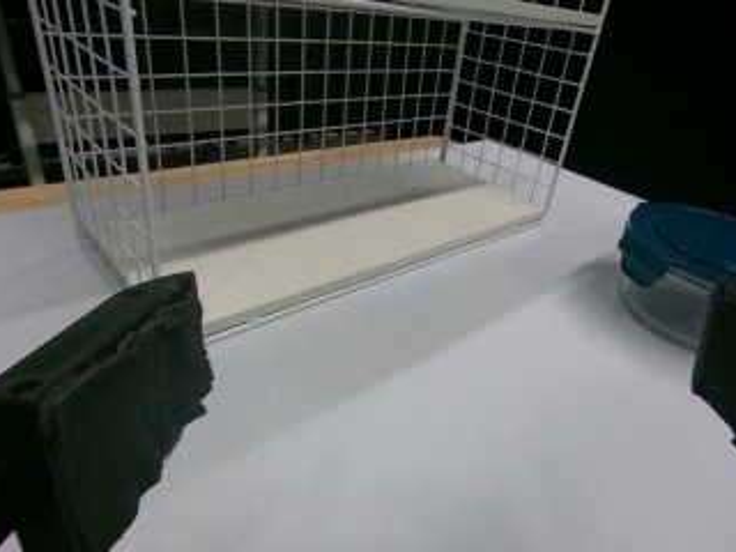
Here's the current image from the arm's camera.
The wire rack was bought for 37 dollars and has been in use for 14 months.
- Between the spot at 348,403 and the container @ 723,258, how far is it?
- 282 mm.
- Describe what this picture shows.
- A white wire-grid shelf stands on a white surface, with a clear container with a blue lid to its right and dark gripper fingers at the edges of the view.
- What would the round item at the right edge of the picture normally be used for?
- It is normally used for storing food.
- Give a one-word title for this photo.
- Shelf
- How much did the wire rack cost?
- The wire rack cost 37 dollars.
